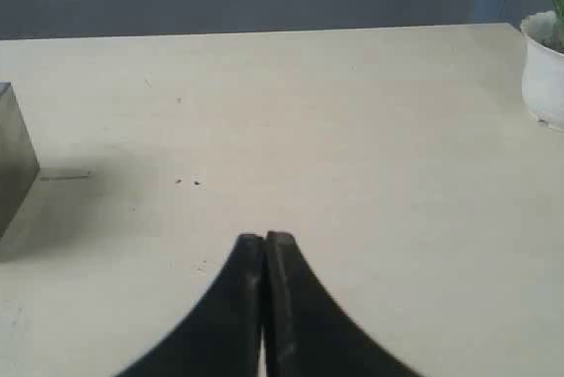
Laterally, the white pot at (554, 70) lies away from the gripper tips by 0.264m to the right.
Projected onto the approach axis, the distance from the fingertips to the white pot at (554, 70) comes to 0.331m.
